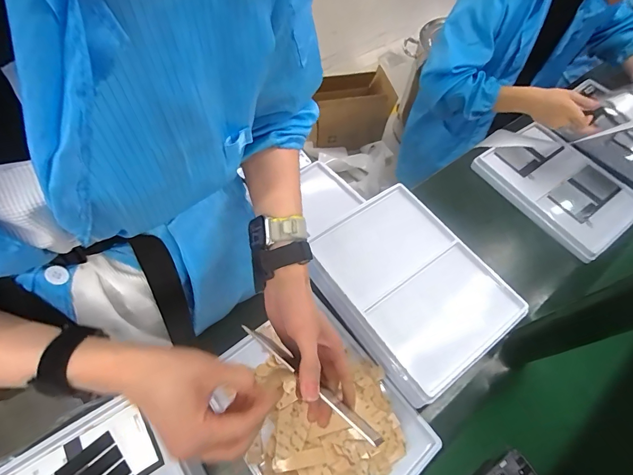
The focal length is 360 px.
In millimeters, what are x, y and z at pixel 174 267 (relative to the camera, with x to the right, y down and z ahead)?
(-158, 34, 405)

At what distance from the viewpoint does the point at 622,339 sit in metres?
0.538

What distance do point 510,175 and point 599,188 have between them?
0.683 feet

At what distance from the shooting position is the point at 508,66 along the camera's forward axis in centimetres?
89.9

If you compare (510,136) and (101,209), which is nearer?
(101,209)

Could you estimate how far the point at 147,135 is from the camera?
233 mm

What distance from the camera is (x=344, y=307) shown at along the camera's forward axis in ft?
1.959

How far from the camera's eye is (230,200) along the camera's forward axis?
0.455m

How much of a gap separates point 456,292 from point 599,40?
95.9cm

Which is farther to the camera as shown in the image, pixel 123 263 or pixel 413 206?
pixel 413 206

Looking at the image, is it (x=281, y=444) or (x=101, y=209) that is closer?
(x=101, y=209)

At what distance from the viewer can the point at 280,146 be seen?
16.13 inches

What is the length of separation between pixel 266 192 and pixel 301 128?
0.085m

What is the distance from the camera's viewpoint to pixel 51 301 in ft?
1.219

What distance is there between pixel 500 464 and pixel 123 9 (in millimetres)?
684

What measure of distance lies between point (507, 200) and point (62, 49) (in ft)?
2.783

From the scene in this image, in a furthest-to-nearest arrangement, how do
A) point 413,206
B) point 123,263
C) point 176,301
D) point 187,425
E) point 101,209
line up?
point 413,206 → point 176,301 → point 123,263 → point 187,425 → point 101,209

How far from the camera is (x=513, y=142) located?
2.850ft

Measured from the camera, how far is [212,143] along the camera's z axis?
0.914 feet

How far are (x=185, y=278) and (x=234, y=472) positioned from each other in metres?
0.313

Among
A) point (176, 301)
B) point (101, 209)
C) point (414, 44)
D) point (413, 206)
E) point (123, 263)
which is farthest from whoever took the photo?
point (414, 44)

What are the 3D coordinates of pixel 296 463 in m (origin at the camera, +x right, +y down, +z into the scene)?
(-0.029, 0.325, 0.516)

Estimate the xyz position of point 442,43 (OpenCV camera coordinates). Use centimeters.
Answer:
(30.5, -46.8, 85.9)
